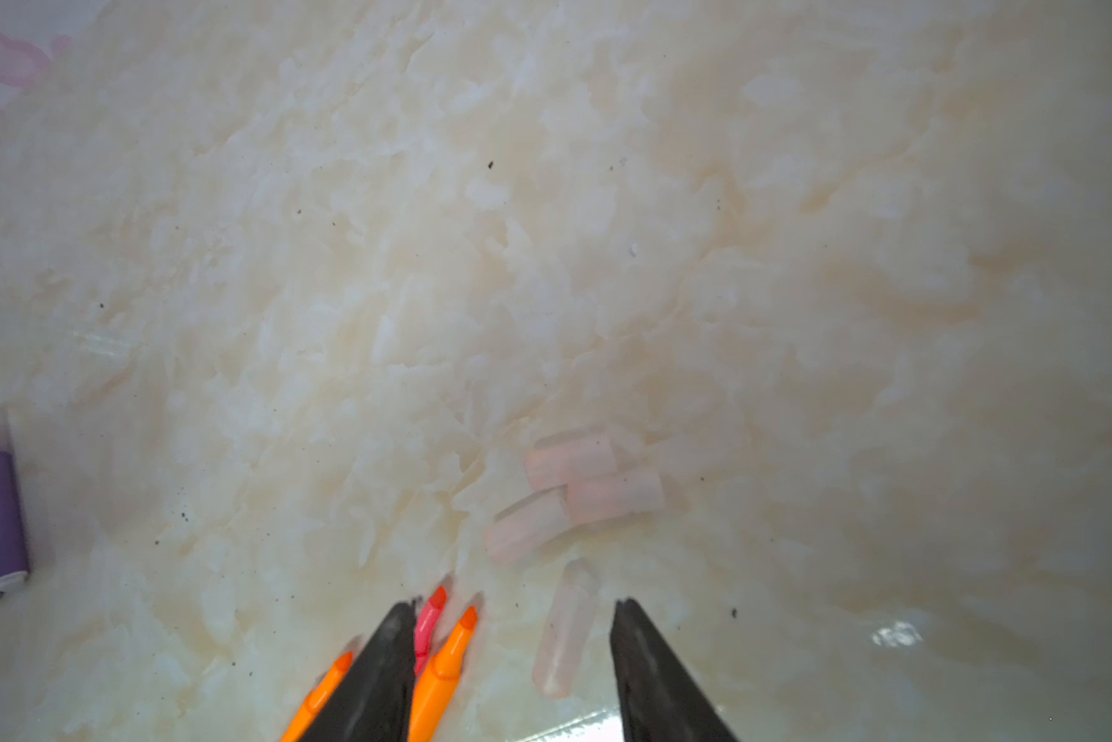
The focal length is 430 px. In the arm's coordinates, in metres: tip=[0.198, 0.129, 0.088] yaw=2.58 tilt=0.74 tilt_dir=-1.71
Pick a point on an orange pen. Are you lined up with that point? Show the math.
Orange pen: at (441, 676)
Where the gripper would land if lowered vertically: (582, 557)
Gap right in the image ≈ -0.056 m
Gap up in the image ≈ -0.044 m
Image right, in the arm's axes = (cos(yaw), sin(yaw)) = (cos(2.58), sin(2.58)) = (-0.846, 0.533)
Image up, in the arm's axes = (-sin(yaw), cos(yaw)) = (-0.533, -0.846)
Move = gap right · image right + gap up · image up = -0.056 · (-0.846, 0.533) + (-0.044) · (-0.533, -0.846) = (0.071, 0.007) m
New position = tip + move = (0.198, 0.129) + (0.071, 0.007) = (0.269, 0.136) m
Distance to move = √(0.071² + 0.007²) = 0.071 m
Lined up (within 0.02 m)? 0.071 ≥ 0.02, so no
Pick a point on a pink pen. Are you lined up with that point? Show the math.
Pink pen: at (433, 610)
Where the gripper would land if lowered vertically: (582, 557)
Gap right in the image ≈ -0.062 m
Gap up in the image ≈ -0.021 m
Image right, in the arm's axes = (cos(yaw), sin(yaw)) = (cos(2.58), sin(2.58)) = (-0.846, 0.533)
Image up, in the arm's axes = (-sin(yaw), cos(yaw)) = (-0.533, -0.846)
Move = gap right · image right + gap up · image up = -0.062 · (-0.846, 0.533) + (-0.021) · (-0.533, -0.846) = (0.064, -0.015) m
New position = tip + move = (0.198, 0.129) + (0.064, -0.015) = (0.262, 0.114) m
Distance to move = √(0.064² + (-0.015)²) = 0.066 m
Lined up (within 0.02 m)? 0.066 ≥ 0.02, so no
